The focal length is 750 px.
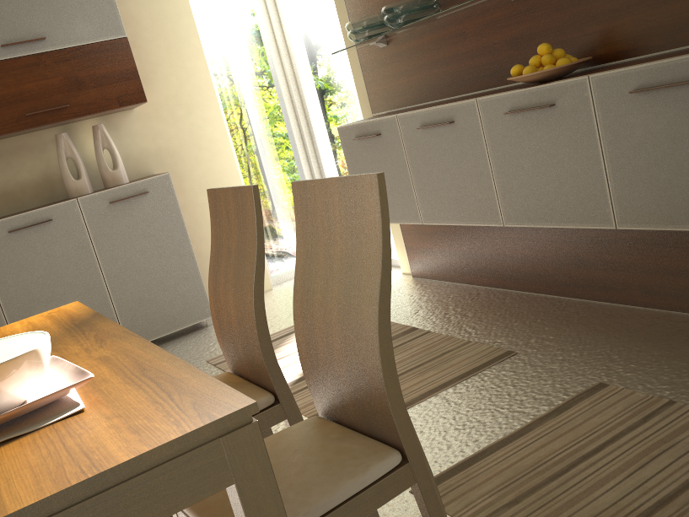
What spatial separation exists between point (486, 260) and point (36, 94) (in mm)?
2693

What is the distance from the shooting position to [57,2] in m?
4.31

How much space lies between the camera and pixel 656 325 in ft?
9.77

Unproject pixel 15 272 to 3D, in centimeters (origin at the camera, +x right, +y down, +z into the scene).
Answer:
(-187, 8, 427)

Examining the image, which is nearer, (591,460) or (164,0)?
(591,460)

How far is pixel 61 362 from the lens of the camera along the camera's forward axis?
1.44 m

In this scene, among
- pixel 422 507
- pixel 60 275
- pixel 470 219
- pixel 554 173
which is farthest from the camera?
pixel 60 275

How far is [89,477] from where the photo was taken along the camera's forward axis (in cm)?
96

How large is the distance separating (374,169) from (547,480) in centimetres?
226

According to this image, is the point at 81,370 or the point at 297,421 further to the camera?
the point at 297,421

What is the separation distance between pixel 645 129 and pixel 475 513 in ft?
4.53

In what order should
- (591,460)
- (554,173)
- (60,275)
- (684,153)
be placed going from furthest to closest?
(60,275) > (554,173) > (684,153) > (591,460)

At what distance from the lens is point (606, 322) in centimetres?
315

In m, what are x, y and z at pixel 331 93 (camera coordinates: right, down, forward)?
(-0.09, -1.14, 5.15)

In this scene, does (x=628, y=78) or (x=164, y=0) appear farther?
(x=164, y=0)

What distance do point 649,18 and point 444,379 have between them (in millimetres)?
1569

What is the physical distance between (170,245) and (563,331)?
2.56 metres

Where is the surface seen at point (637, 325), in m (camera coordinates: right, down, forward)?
(1.19, 0.28, 3.03)

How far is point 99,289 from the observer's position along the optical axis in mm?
4506

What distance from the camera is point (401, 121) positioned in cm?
368

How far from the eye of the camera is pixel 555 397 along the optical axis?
260cm

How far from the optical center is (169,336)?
4.88 m

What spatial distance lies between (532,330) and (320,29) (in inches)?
107
